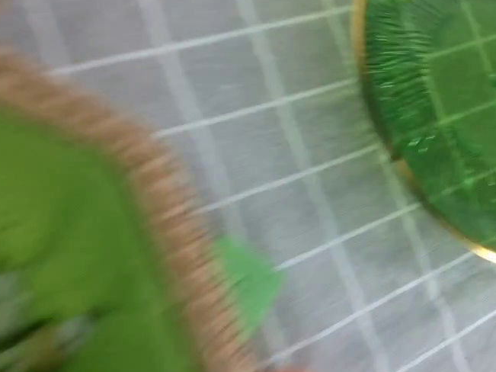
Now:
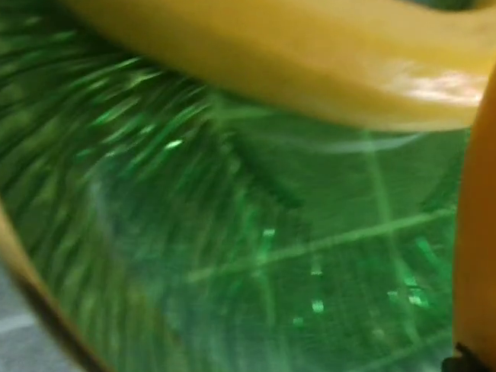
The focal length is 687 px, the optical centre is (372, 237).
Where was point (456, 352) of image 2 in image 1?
on the gripper
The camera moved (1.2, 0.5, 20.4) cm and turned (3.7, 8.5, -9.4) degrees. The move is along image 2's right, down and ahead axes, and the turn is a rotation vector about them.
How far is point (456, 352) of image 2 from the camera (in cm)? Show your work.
Same point in image 1: it moves with the camera, so can't triangulate
Depth by eye ≈ 11.7 cm
